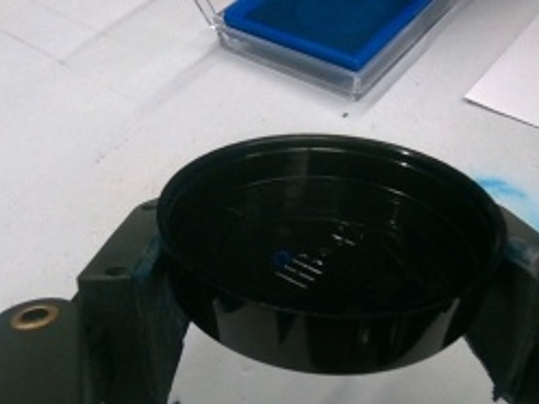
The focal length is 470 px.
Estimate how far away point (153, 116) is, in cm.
22.4
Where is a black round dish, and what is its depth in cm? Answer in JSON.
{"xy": [333, 235], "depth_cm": 11.6}
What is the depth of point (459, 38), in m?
0.227
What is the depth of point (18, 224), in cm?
19.7
